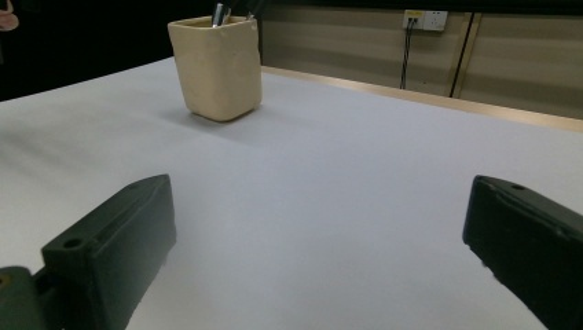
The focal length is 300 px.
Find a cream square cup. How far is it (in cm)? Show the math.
Position in the image: (217, 61)
Opposite edges: (212, 28), (220, 120)
Span in pixels = √((220 - 212)² + (120 - 28)²) = 92 px
True span ≈ 10.1 cm
Distance from the camera = focal length × true span / span in pixels = 300 × 10.1 / 92 = 32.9 cm
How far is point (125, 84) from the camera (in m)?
0.508
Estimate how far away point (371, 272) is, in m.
0.183
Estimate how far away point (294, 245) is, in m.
0.203
